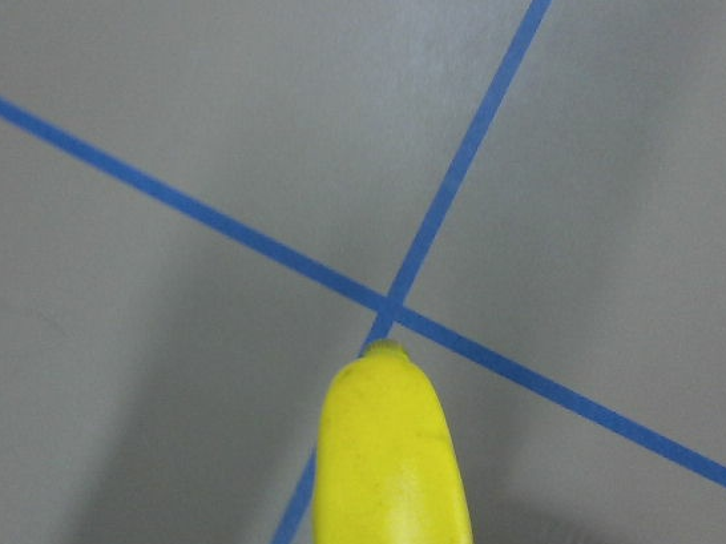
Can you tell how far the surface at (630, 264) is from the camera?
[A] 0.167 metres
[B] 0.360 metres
B

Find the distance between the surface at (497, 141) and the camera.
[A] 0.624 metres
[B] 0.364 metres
B

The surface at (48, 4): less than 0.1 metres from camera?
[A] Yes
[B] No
B

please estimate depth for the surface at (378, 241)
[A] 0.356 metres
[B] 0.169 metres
A

